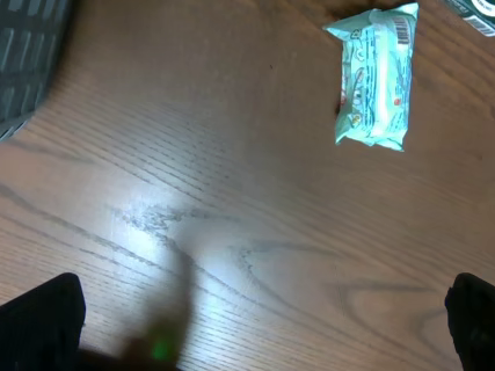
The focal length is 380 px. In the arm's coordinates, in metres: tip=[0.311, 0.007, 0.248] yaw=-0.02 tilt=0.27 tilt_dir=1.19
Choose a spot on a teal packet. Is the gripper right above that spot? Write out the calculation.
Teal packet: pixel (377, 33)
Where the gripper would land: (233, 143)
Offset right in the picture ≈ 0.114 m
Offset up in the picture ≈ 0.095 m
Picture right, in the arm's axes = (cos(yaw), sin(yaw)) = (cos(-0.02), sin(-0.02)) = (1.000, -0.020)
Picture up, in the arm's axes = (-sin(yaw), cos(yaw)) = (0.020, 1.000)
Move = offset right · picture right + offset up · picture up = 0.114 · (1.000, -0.020) + 0.095 · (0.020, 1.000) = (0.116, 0.093) m
Goal = tip + move = (0.311, 0.007) + (0.116, 0.093) = (0.427, 0.100) m
Distance to move = √(0.116² + 0.093²) = 0.149 m
Lined up (within 0.02 m)? 0.149 ≥ 0.02, so no
